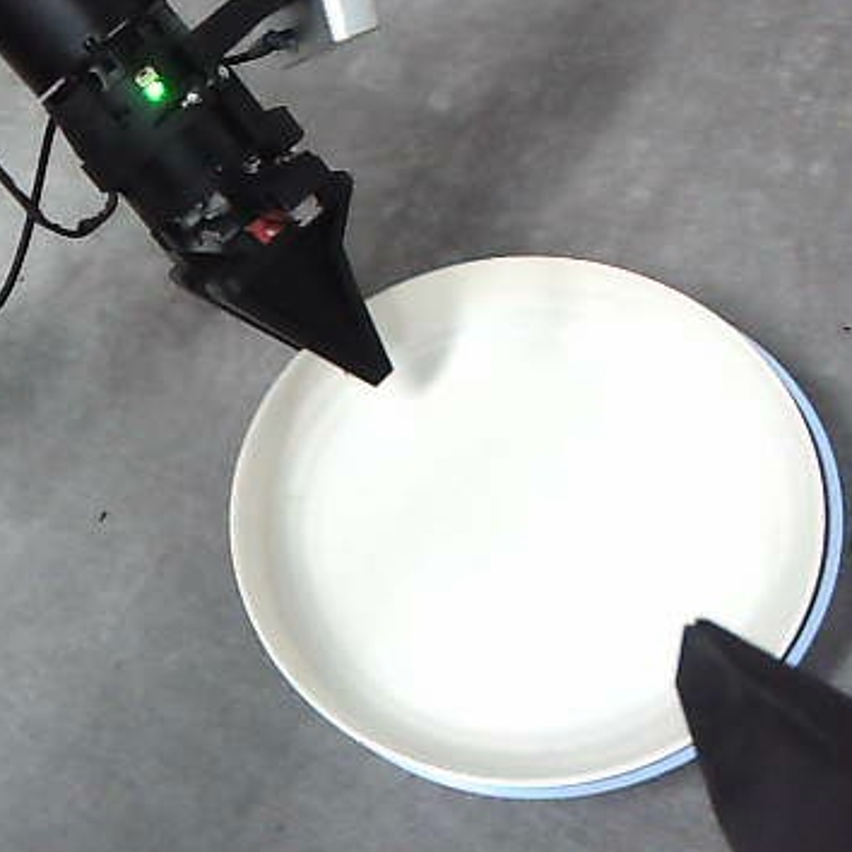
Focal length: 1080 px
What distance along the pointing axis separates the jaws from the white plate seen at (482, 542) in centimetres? 25.2 cm
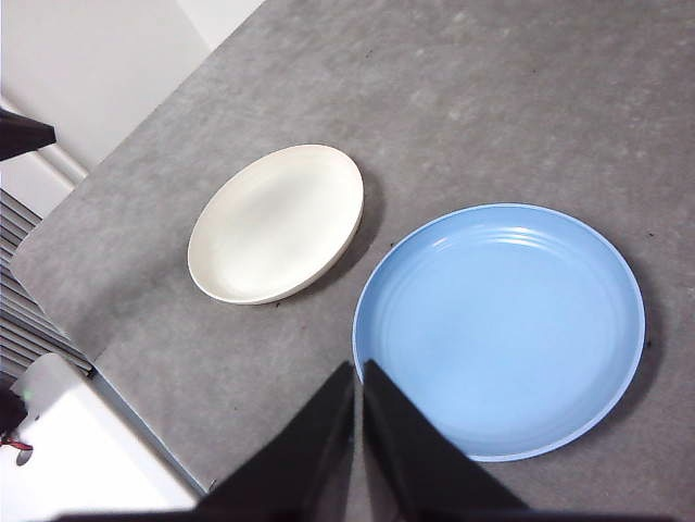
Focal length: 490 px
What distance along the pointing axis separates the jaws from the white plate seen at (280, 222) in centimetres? 39.9 cm
